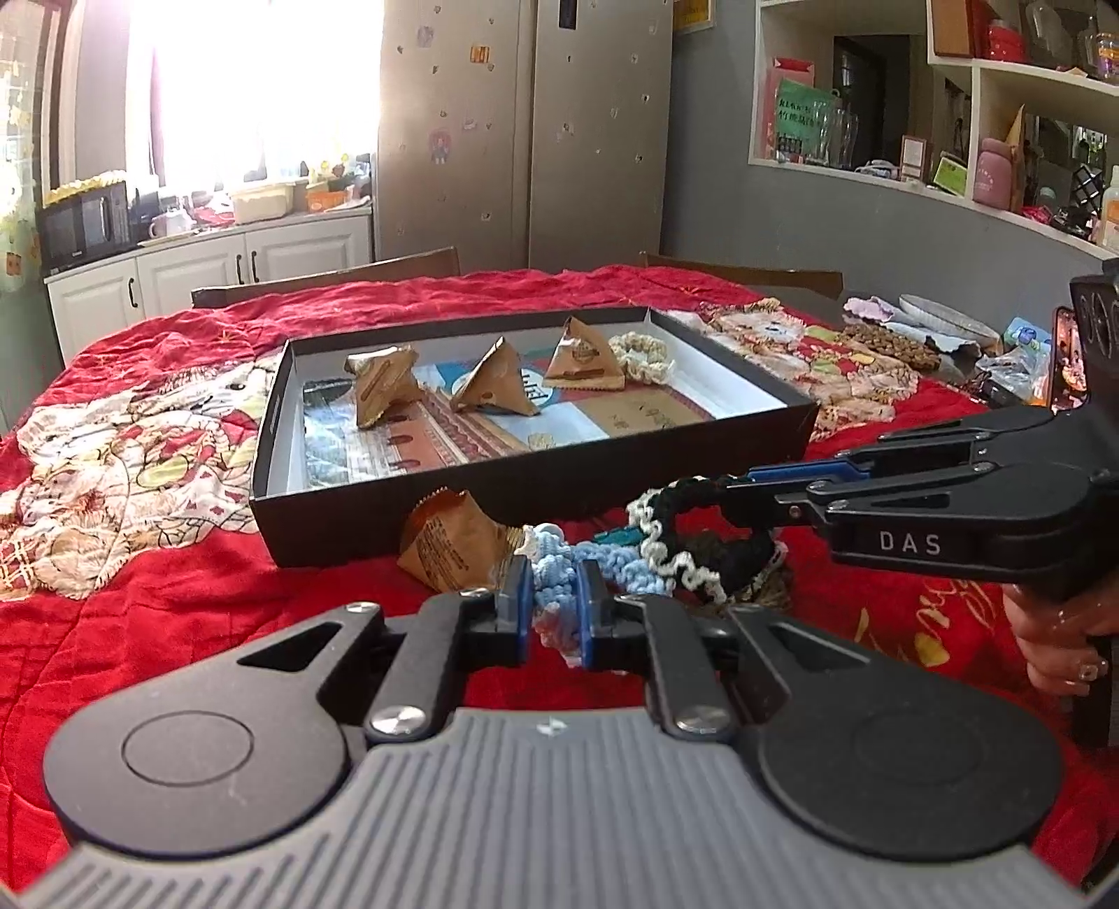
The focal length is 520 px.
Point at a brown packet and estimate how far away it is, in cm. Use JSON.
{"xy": [585, 361], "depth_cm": 38.0}
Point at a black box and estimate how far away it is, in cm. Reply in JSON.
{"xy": [332, 525], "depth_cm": 21.1}
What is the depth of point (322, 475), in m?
0.270
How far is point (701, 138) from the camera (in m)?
1.419
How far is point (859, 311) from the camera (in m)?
0.751
